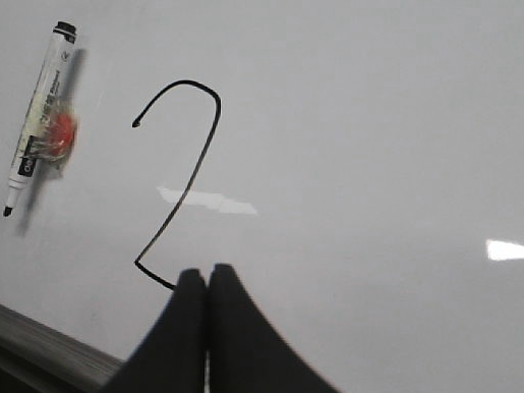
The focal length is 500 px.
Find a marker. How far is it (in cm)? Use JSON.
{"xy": [52, 77], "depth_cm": 34.1}
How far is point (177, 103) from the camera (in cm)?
30.7
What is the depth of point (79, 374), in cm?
30.0
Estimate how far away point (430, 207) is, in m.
0.222
